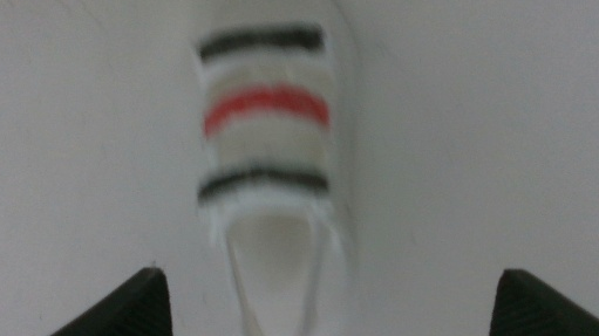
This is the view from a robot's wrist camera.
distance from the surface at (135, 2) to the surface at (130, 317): 13.1 cm
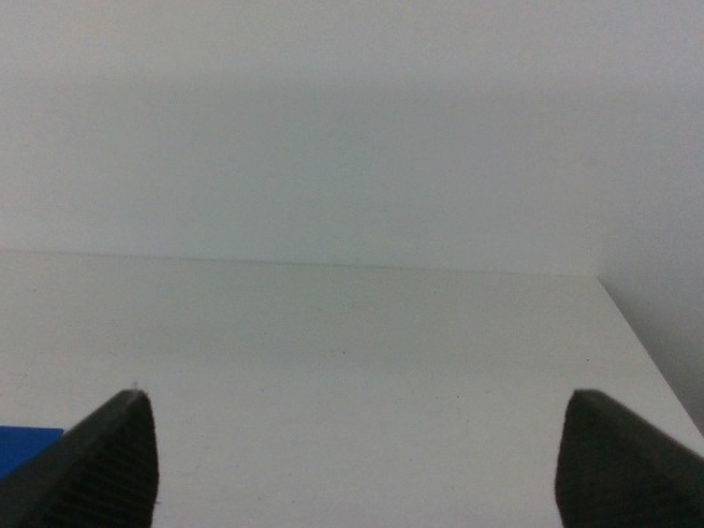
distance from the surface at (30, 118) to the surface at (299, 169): 25.2 cm
